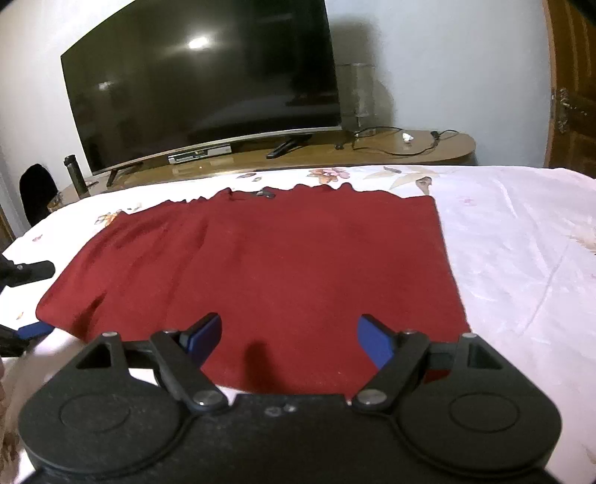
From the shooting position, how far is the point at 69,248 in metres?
0.379

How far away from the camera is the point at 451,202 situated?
313 millimetres

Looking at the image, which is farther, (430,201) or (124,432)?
(430,201)

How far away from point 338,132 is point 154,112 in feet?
2.320

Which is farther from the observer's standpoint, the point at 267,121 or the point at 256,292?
the point at 267,121

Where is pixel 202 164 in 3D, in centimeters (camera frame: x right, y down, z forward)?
(-31.2, -32.7, 94.2)

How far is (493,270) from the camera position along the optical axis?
206 millimetres

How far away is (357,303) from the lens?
197 mm

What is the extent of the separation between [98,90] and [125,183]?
1.530 feet

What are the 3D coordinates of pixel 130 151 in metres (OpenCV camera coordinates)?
(-0.684, -0.444, 1.005)

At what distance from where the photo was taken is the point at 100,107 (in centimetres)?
88.3

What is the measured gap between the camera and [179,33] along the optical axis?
68.4 cm

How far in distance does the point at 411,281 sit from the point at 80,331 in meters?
0.303

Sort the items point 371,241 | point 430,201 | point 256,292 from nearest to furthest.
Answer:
point 256,292 < point 371,241 < point 430,201

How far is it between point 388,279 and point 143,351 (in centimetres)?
18.1

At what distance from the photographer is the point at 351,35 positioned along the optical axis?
821 millimetres

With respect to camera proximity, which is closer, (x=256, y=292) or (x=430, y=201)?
(x=256, y=292)

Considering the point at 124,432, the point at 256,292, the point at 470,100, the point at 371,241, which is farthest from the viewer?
the point at 470,100

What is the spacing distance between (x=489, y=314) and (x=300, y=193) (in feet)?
0.883

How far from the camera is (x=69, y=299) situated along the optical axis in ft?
0.822

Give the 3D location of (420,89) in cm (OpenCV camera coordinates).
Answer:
(52.7, -66.7, 88.9)

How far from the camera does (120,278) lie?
27.4 cm

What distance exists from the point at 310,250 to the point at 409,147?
0.722 m
